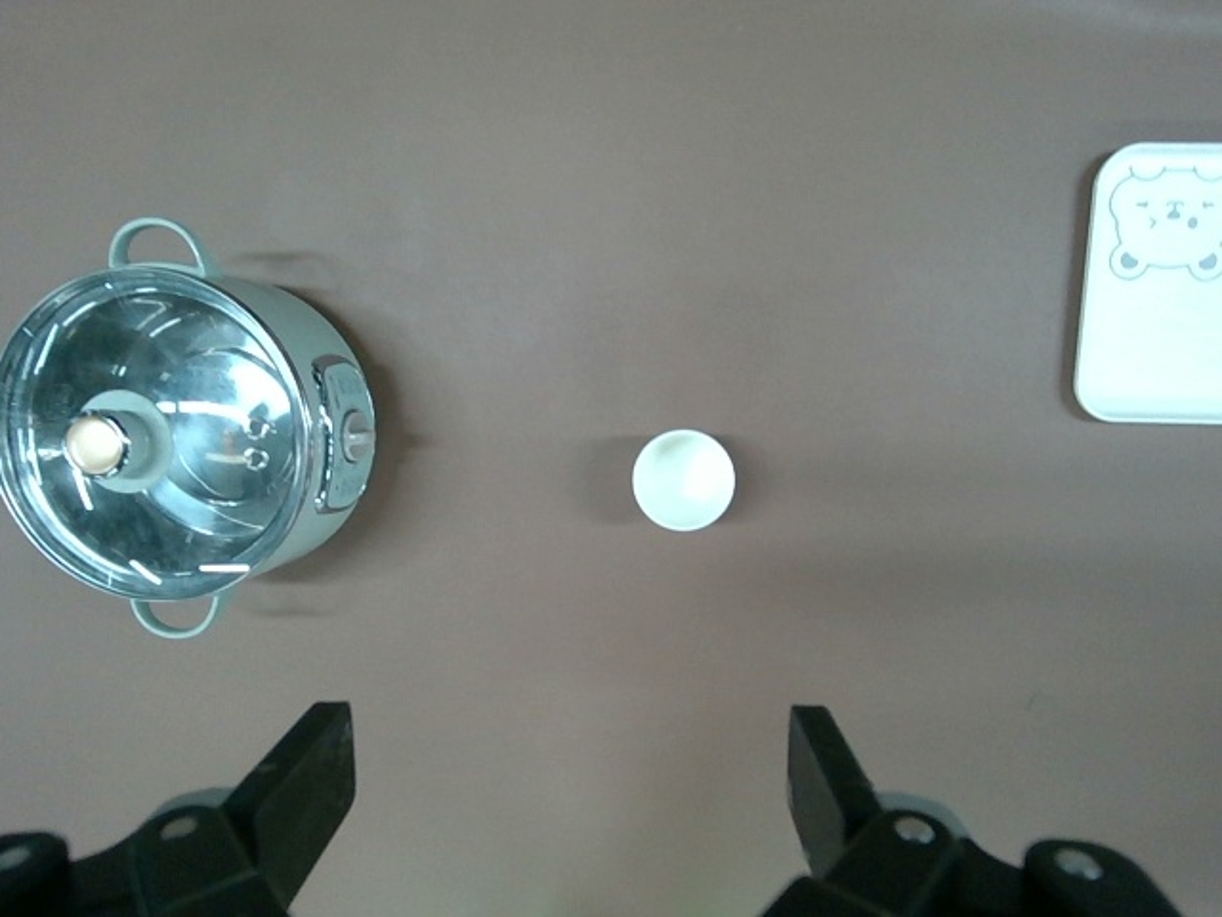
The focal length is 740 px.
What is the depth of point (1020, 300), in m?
0.61
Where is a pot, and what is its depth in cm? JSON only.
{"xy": [188, 409], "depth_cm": 60.3}
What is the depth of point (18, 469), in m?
0.53
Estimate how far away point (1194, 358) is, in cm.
60.3
